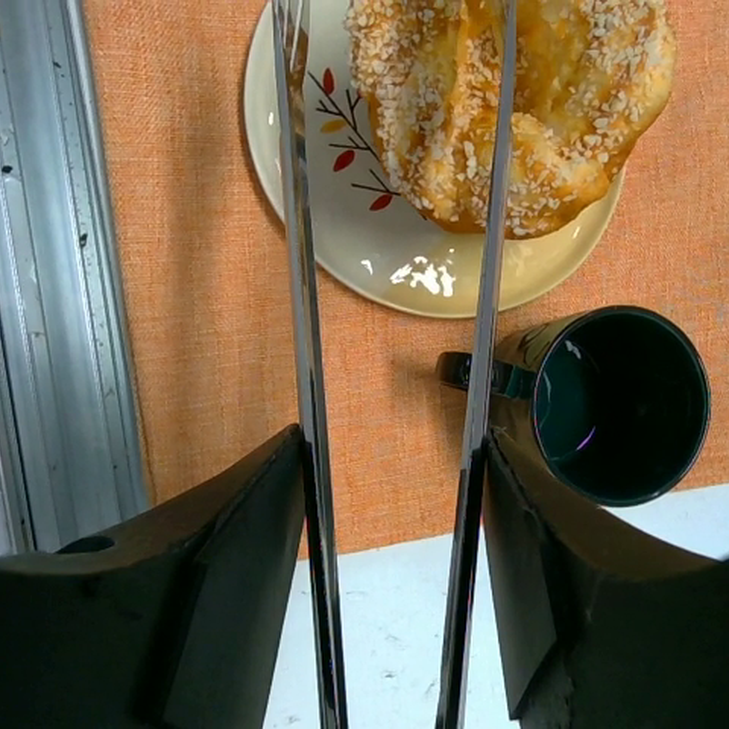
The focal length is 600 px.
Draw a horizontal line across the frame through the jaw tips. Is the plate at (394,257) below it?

No.

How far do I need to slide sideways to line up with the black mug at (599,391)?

4 inches to the right or so.

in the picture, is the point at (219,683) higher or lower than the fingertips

In the picture, the point at (219,683) appears lower than the fingertips.

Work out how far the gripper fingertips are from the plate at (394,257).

Estimated at 7 inches.

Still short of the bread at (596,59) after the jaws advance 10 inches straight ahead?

No.

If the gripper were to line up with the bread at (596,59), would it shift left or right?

The bread at (596,59)? right.

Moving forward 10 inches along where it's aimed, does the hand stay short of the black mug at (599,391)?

No.

